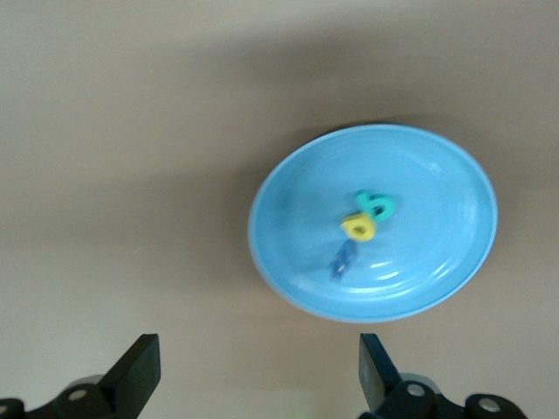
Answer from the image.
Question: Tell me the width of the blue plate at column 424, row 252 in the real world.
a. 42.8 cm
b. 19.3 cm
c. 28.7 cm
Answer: b. 19.3 cm

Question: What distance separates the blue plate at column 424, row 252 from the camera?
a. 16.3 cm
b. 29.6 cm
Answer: b. 29.6 cm

